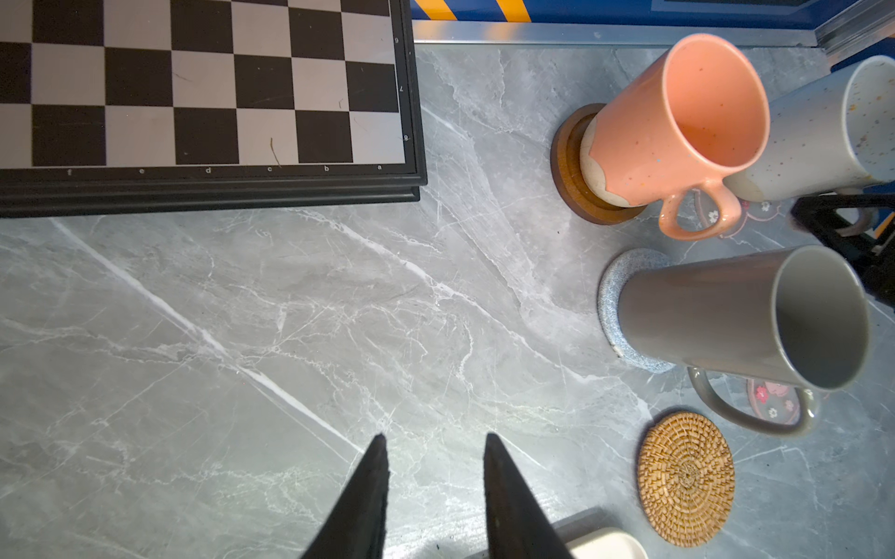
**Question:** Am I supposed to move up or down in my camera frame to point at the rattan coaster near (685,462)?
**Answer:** Down.

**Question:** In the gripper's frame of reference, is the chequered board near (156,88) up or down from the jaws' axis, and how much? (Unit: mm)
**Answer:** 97 mm up.

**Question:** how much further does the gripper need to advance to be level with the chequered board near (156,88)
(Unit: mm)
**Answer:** 165 mm.

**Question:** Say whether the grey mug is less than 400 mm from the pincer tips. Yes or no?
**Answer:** Yes.

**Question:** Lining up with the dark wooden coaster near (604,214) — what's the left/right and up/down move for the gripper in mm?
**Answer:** 158 mm to the right, then 4 mm up.

